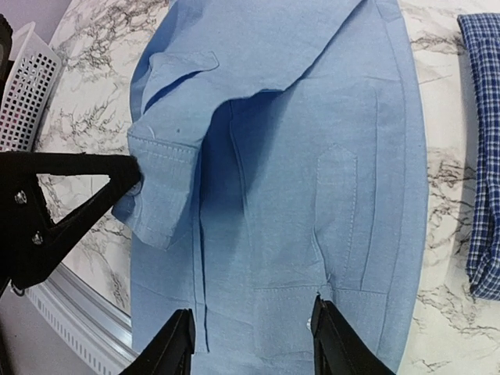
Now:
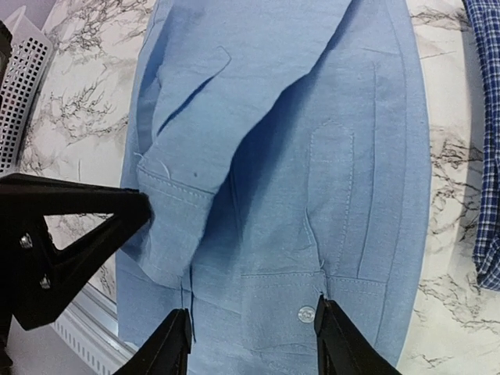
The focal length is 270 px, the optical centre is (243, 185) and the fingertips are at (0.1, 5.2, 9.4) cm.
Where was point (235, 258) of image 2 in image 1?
[247, 273]
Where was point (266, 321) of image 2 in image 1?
[277, 331]
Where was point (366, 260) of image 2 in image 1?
[369, 273]
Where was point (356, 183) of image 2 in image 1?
[359, 204]
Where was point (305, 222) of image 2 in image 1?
[312, 240]
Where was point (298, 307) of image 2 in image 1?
[307, 317]
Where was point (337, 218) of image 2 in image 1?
[342, 236]
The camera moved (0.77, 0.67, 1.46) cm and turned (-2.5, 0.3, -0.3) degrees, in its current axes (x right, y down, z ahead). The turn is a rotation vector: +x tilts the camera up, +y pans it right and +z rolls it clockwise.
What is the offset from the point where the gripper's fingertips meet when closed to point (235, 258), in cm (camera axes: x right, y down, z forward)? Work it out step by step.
Same point in image 1: (247, 273)
Lens distortion: too large to triangulate
Depth by eye ≈ 18.8 cm
Right of the camera = (x - centre x) × depth / focal length = (235 - 243) × 18.8 / 270 = -0.6 cm
Down from the camera = (y - centre y) × depth / focal length = (258 - 185) × 18.8 / 270 = 5.1 cm
From the fingertips = (right, down, depth) - fingertips = (-0.6, 5.1, 18.8) - (0.1, 5.2, 9.4) = (-0.7, -0.1, 9.4) cm
Between the fingers? no
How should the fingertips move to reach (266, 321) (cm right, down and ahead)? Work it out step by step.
Same point in image 1: (277, 331)
Lens distortion: too large to triangulate
Depth by eye ≈ 17.5 cm
Right of the camera ≈ 1.7 cm
Down from the camera ≈ 9.7 cm
From the fingertips = (right, down, depth) - fingertips = (1.7, 9.7, 17.5) - (0.1, 5.2, 9.4) = (1.6, 4.5, 8.1) cm
Between the fingers? no
